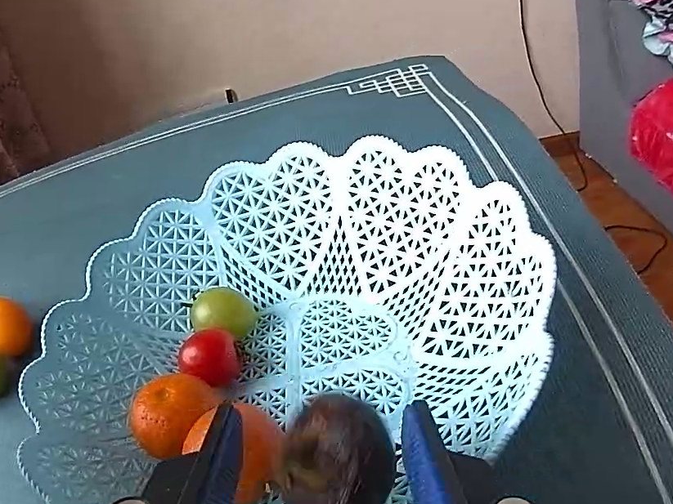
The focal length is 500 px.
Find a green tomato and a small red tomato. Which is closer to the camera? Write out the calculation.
Green tomato: pixel (223, 310), depth ≈ 23.1 cm
Small red tomato: pixel (209, 358), depth ≈ 20.9 cm
Depths: 20.9 < 23.1
Answer: small red tomato
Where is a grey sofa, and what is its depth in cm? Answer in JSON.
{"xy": [598, 19], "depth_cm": 118.9}
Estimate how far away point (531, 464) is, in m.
0.168
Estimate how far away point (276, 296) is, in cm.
25.9
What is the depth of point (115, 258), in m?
0.243
